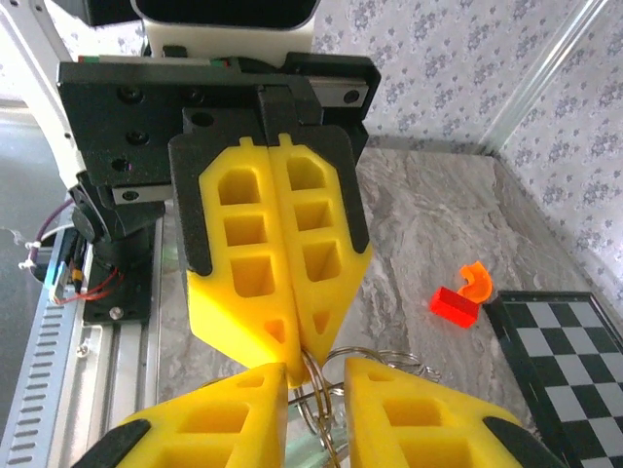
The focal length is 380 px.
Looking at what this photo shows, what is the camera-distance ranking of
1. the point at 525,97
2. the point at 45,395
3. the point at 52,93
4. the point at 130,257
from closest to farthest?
the point at 52,93
the point at 45,395
the point at 130,257
the point at 525,97

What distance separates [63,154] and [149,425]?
0.390 metres

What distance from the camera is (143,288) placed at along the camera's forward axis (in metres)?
0.463

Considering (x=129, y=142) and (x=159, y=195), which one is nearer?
(x=129, y=142)

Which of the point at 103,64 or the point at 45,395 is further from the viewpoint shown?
the point at 45,395

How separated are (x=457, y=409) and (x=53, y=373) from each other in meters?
0.448

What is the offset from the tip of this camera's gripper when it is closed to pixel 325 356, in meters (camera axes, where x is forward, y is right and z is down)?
(0.005, 0.002, -0.004)

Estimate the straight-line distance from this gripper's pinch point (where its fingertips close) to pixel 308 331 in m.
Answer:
0.012

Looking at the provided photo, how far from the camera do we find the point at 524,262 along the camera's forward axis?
66.8cm

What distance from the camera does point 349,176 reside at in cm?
11.1

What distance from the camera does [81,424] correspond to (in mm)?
364

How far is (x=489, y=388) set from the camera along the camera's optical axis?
1.621 ft

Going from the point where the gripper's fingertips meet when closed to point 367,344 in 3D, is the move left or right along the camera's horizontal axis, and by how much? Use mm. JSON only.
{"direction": "right", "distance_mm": 70}

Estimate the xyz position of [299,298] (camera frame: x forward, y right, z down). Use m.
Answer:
(0.097, -0.003, 0.016)

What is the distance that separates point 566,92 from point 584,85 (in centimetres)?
3.7

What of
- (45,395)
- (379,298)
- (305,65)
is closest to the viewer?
(305,65)

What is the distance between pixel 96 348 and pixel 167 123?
0.388 metres

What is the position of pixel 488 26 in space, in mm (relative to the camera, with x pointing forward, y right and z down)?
(685, 319, -378)

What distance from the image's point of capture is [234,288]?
9.2 centimetres

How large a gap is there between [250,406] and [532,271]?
2.330ft

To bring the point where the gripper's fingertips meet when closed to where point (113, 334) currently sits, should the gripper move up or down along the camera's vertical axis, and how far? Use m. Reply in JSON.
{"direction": "down", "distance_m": 0.078}

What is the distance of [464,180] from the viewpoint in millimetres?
786

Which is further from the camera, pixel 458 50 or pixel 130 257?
pixel 458 50

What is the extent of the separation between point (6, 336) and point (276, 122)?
17.68 inches

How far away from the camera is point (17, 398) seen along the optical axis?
36.7 cm

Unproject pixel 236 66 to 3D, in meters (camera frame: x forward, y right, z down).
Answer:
(0.125, -0.025, -0.055)

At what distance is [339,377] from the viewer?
455mm
